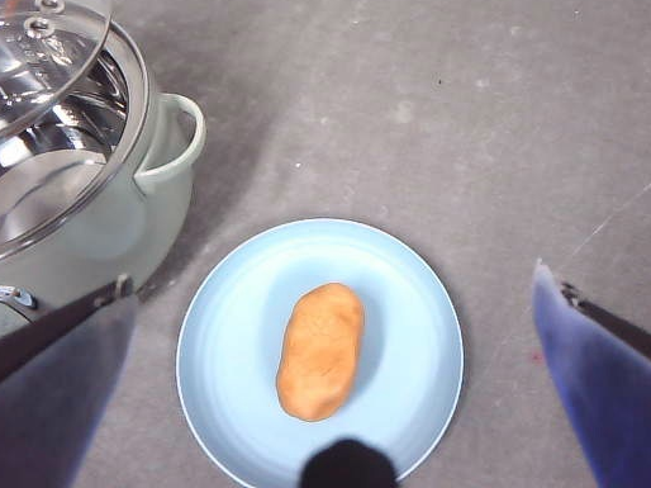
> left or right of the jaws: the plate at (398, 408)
right
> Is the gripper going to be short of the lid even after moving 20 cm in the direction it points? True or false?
true
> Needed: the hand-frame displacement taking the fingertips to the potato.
1 cm to the left, 15 cm down, 20 cm forward
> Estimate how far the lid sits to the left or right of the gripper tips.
24 cm to the left
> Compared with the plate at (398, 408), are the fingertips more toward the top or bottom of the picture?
top
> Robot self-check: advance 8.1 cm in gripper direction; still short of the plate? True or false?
true
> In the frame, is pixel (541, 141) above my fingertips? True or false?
true
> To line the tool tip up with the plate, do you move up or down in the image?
down
